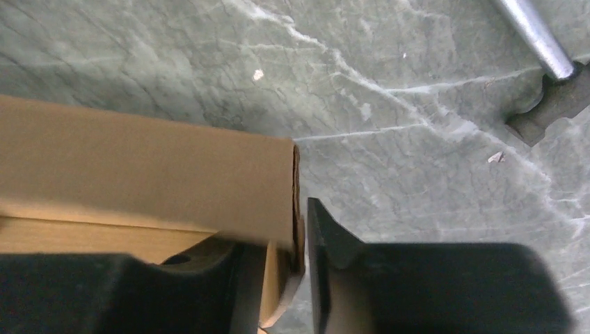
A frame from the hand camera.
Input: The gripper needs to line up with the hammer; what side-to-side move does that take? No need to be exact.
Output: The off-center distance of the hammer from the gripper centerline is 13 centimetres to the right.
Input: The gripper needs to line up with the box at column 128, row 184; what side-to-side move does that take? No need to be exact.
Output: The off-center distance of the box from the gripper centerline is 5 centimetres to the left.
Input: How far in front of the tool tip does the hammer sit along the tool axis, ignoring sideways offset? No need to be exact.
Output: Projected onto the approach axis, the distance from the fingertips to the hammer comes to 3 centimetres.
